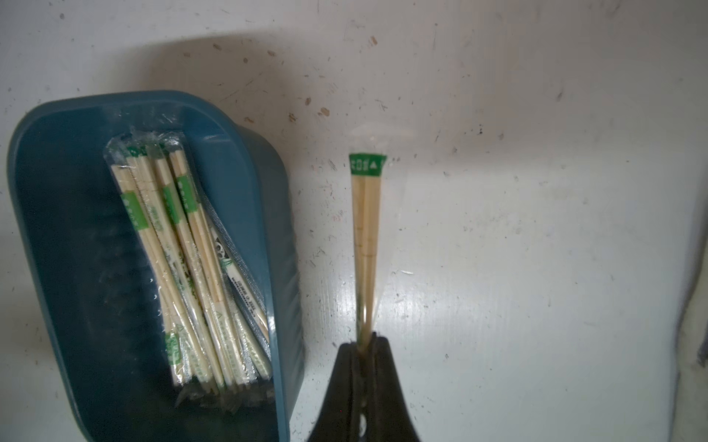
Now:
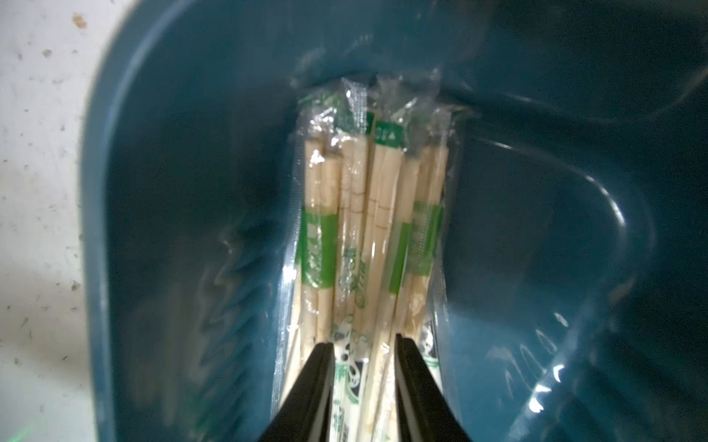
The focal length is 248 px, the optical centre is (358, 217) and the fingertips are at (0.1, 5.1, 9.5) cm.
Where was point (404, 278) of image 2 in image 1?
[180, 214]
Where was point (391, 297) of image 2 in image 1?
[177, 225]
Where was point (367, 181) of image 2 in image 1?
[141, 174]
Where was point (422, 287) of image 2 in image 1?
[195, 218]
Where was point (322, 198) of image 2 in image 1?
[126, 187]
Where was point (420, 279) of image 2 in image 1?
[192, 214]
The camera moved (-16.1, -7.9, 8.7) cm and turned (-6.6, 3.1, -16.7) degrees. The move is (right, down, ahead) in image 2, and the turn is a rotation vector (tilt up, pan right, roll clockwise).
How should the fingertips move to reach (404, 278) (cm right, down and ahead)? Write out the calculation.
In image 1: (180, 214)
Lens distortion: small
Corrected for the turn = (180, 214) rotated by (6.6, -3.1, 16.7) degrees = (168, 128)
Shift in x = 168 - 404 = -236 px
Pixels from centre = 168 - 358 = -190 px
Depth = (focal length * move right - pixels from centre * move ahead) / shift = (248 * (-16.1) - (-190) * 8.7) / (-236) = (-3992.8 - (-1653)) / (-236) = -2339.8 / (-236) = 9.9 cm
Right of the camera = (x - centre x) * depth / focal length = (404 - 358) * 9.9 / 248 = 1.8 cm
Down from the camera = (y - centre y) * depth / focal length = (278 - 217) * 9.9 / 248 = 2.4 cm
Offset = (right, down, depth) - fingertips = (1.8, 2.4, 9.9) - (0.1, 5.1, 9.5) = (1.7, -2.7, 0.4) cm
Between the fingers? no
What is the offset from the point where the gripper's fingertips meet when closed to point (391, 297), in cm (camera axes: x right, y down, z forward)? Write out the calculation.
In image 1: (177, 225)
Lens distortion: small
Corrected for the turn = (177, 225) rotated by (6.6, -3.1, 16.7) degrees = (163, 139)
Shift in x = 163 - 391 = -228 px
Pixels from centre = 163 - 358 = -195 px
Depth = (focal length * move right - pixels from centre * move ahead) / shift = (248 * (-16.1) - (-195) * 8.7) / (-228) = (-3992.8 - (-1696.5)) / (-228) = -2296.3 / (-228) = 10.1 cm
Right of the camera ≈ 1.3 cm
Down from the camera ≈ 3.0 cm
Offset = (right, down, depth) - fingertips = (1.3, 3.0, 10.1) - (0.1, 5.1, 9.5) = (1.2, -2.1, 0.6) cm
Between the fingers? maybe
